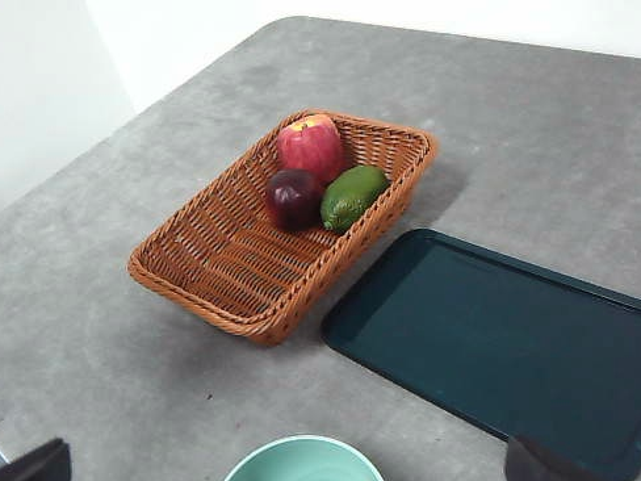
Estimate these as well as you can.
the red apple at (310, 141) breadth ... 64 mm
longest extent of the green fruit ... 74 mm
dist the bowl at (290, 467) to the red apple at (310, 141) ... 340 mm
the green fruit distance to camera ... 563 mm
